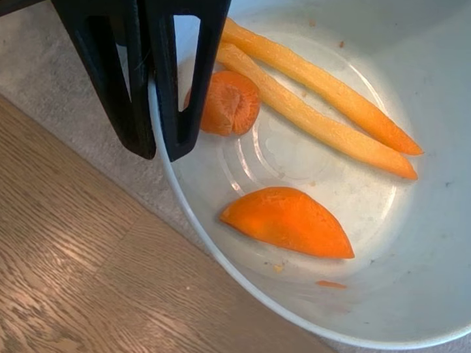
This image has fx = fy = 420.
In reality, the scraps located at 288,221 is 2 centimeters wide.
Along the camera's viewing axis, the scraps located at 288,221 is 14 centimeters out.
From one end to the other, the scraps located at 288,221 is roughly 4 centimeters.
